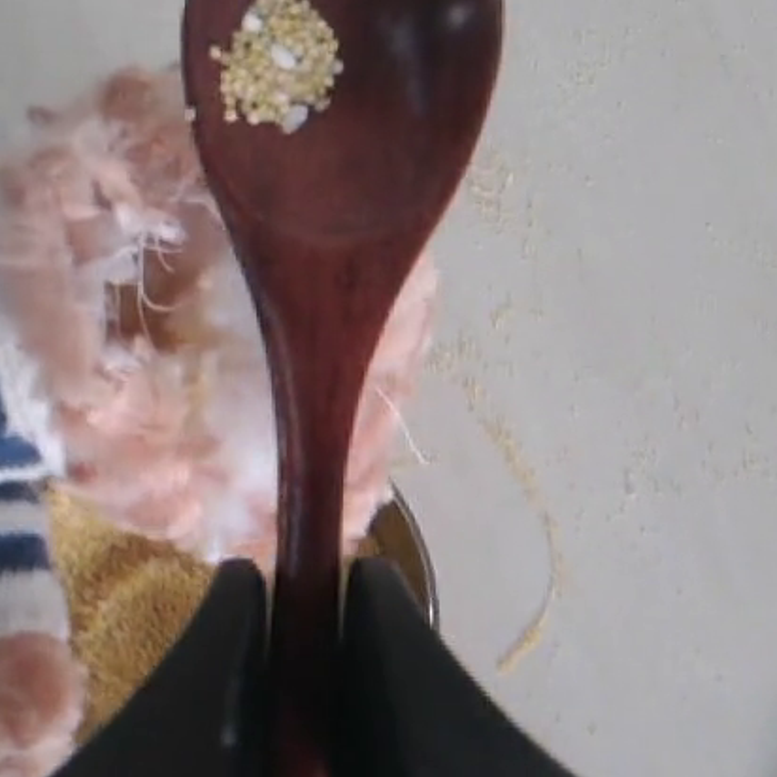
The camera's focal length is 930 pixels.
A grasp on the golden millet requires a jaw opening of about 0.015 meters.
The estimated depth of the wooden spoon from the camera is 0.105 meters.
The estimated depth of the golden millet from the camera is 0.104 meters.
Measured in 3D, the distance from the wooden spoon at (332,206) to the golden millet at (281,65) is 0.017 meters.
